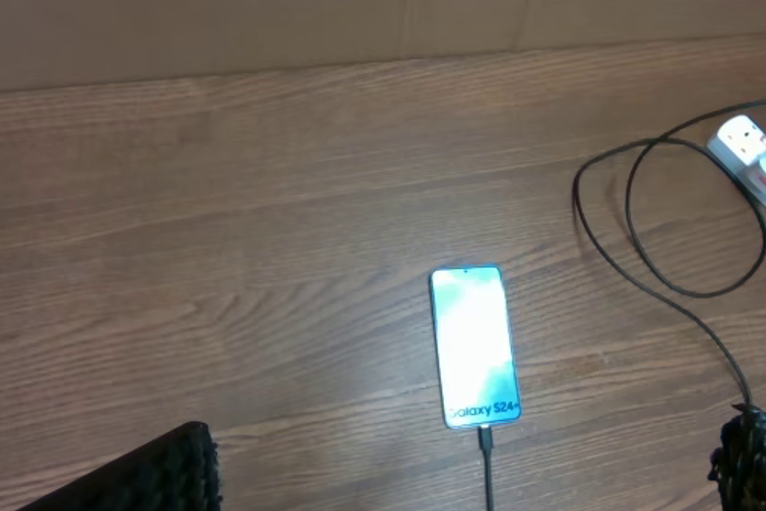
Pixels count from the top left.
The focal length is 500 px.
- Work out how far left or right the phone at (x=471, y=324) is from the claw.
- right: 17 millimetres
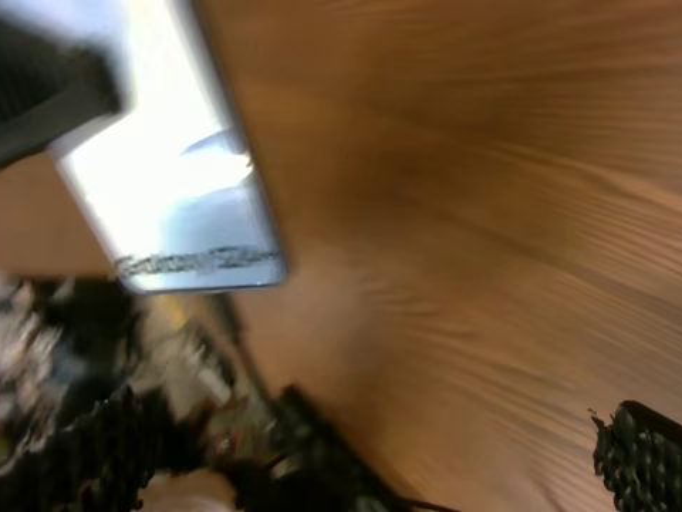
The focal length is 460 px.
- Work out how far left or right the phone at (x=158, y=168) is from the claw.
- left: 78 millimetres
